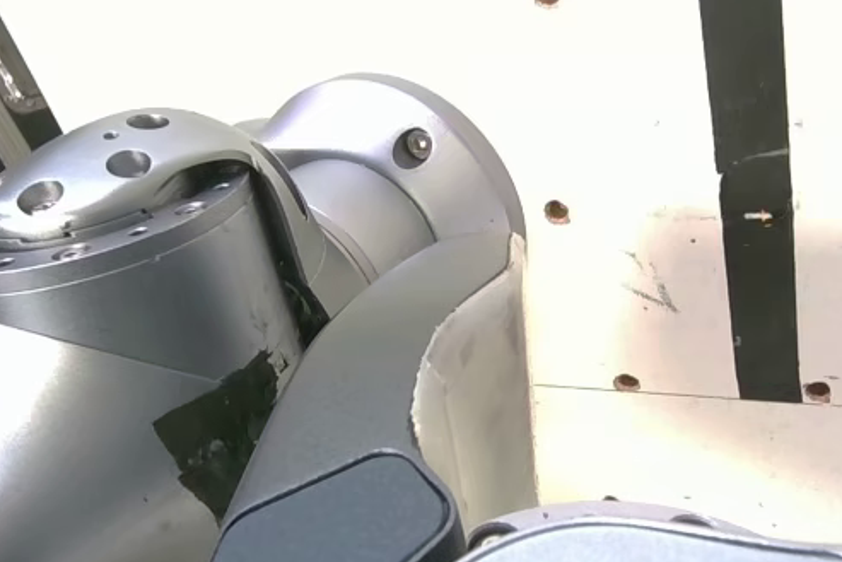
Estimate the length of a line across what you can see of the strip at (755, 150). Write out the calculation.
True span ≈ 2.0 cm
Edges: (714, 153), (789, 149)
Span in the image = √((789 - 714)² + (153 - 149)²) = 75 px
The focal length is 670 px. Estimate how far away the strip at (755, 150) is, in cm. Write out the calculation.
Depth = focal length × true span / span in the image = 670 × 2.0 / 75 = 17.9 cm
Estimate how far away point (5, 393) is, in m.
0.12
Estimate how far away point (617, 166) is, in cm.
20.3
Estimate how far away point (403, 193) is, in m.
0.21
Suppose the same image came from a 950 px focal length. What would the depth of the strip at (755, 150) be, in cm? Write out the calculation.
Depth = focal length × true span / span in the image = 950 × 2.0 / 75 = 25.3 cm
